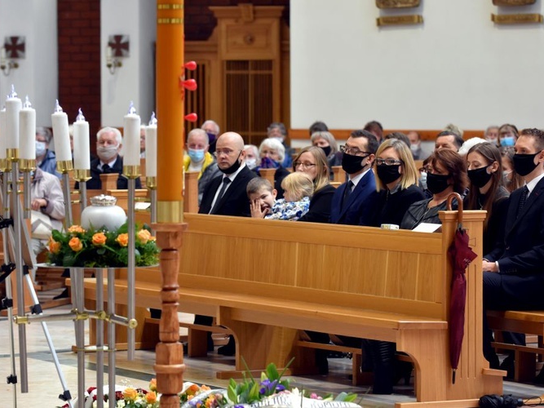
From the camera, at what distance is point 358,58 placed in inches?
1219

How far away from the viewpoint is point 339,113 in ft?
103

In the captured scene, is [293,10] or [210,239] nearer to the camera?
[210,239]

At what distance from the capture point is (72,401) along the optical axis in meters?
9.60

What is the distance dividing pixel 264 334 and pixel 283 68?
22.7 metres

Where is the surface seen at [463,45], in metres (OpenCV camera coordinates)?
(2.46, -2.03, 29.48)

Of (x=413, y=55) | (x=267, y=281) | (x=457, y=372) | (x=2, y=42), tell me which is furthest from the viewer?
(x=2, y=42)

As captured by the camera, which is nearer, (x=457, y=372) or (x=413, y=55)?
(x=457, y=372)

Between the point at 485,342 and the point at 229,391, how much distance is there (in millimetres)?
4080

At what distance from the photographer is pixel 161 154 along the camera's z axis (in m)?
7.29

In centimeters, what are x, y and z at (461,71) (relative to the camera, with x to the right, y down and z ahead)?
(243, -171, 2959)

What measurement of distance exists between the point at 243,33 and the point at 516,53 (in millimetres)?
8527

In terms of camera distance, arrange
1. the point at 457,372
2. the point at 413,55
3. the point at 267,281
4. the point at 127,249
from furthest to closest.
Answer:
the point at 413,55, the point at 267,281, the point at 457,372, the point at 127,249

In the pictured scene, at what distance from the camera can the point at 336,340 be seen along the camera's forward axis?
47.3 ft

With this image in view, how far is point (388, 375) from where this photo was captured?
41.6ft

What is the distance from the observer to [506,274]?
12669 mm

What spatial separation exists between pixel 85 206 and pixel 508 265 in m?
4.26

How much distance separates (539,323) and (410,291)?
27.8 inches

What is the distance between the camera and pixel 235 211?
52.5ft

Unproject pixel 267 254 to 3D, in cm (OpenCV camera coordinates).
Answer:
(-3, 31, 1409)

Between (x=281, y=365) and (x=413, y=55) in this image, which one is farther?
(x=413, y=55)

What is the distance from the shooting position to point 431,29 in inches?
1175

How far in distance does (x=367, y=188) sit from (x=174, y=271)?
282 inches
